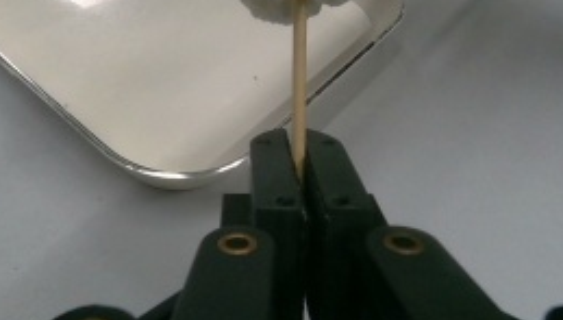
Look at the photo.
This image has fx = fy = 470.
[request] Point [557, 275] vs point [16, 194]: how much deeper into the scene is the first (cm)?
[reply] 2.6cm.
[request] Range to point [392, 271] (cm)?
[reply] 6.5cm.
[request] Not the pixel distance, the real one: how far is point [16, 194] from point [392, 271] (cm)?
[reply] 11.7cm.
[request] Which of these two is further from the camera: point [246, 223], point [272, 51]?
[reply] Point [272, 51].
